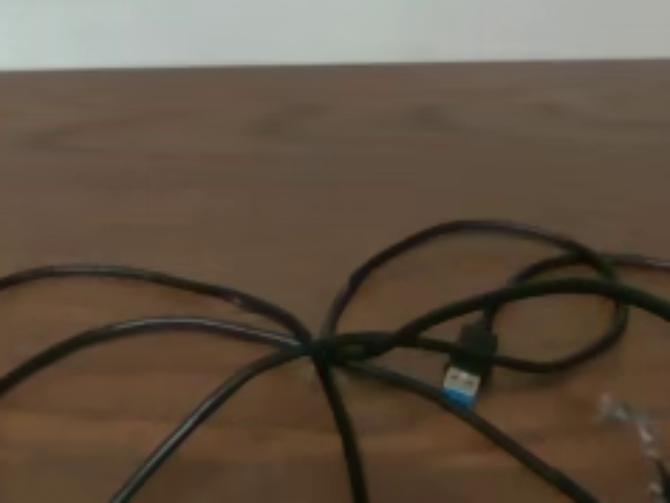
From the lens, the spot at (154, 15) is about 58.8 centimeters away.
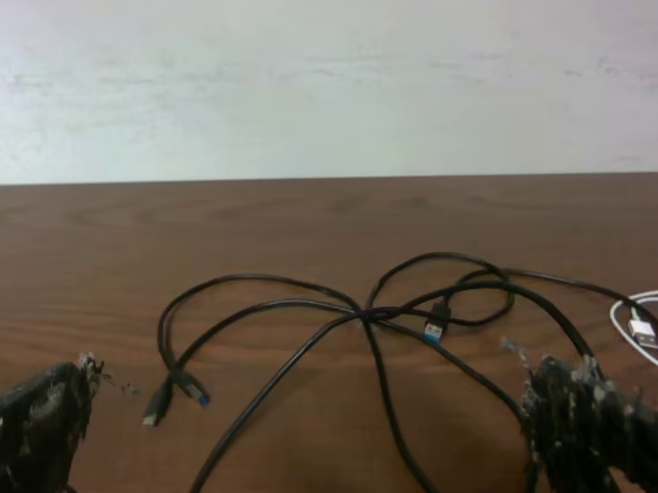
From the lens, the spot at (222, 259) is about 44.0 centimeters away.
